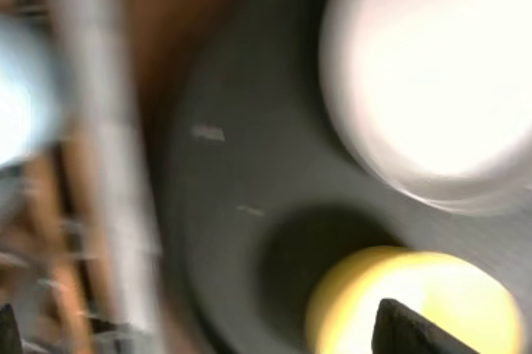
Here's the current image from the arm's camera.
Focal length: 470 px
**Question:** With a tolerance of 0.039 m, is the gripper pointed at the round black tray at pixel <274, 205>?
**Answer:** Nope

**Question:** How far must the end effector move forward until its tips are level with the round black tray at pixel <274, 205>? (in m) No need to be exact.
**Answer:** 0.18

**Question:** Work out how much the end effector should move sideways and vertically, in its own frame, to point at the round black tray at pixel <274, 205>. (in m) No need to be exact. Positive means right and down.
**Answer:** 0.05, 0.08

